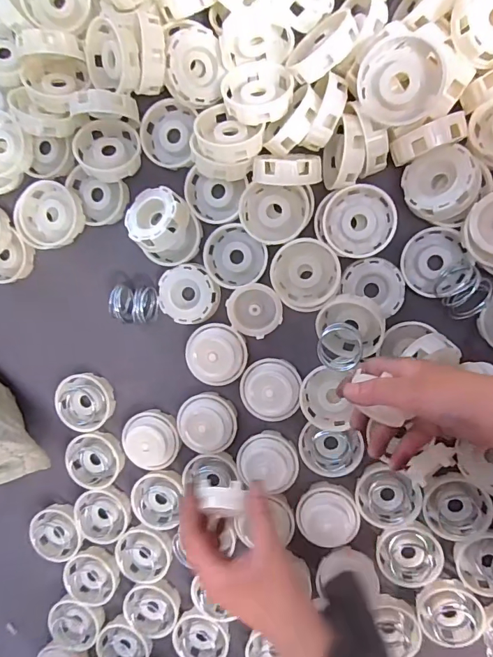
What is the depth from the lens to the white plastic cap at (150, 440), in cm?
45.8
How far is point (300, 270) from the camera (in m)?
0.38
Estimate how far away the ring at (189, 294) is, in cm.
43.8
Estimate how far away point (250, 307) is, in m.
0.42
